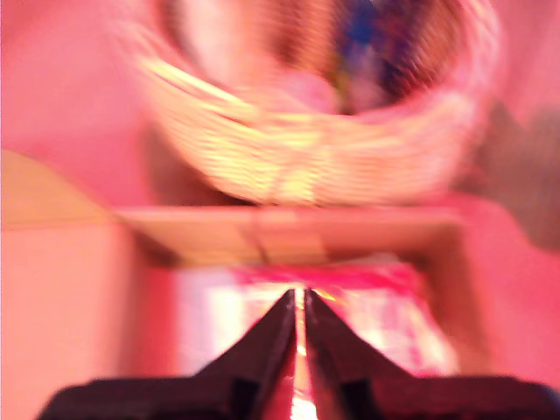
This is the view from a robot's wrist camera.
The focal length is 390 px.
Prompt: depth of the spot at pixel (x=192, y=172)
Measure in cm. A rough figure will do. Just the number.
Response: 31

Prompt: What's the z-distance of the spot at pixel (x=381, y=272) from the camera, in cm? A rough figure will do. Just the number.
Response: 28

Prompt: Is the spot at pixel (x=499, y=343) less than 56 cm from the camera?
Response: yes

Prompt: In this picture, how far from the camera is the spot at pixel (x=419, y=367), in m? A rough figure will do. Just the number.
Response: 0.25

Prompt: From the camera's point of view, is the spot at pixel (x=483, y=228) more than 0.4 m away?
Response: no

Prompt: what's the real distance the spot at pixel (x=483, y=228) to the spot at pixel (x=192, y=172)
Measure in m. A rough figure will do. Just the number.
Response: 0.23

